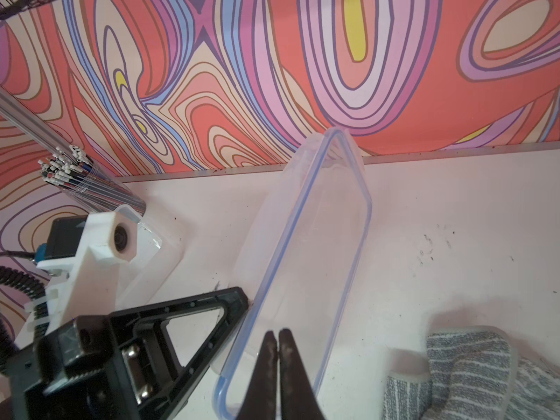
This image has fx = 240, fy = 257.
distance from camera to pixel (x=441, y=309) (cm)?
~32.6 centimeters
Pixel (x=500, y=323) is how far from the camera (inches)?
~11.9 inches
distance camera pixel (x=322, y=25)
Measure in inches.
~13.6 inches
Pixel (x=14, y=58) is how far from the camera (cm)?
~45.0 centimeters
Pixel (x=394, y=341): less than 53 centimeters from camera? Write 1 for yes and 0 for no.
1
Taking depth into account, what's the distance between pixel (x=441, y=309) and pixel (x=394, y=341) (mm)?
~76 millimeters
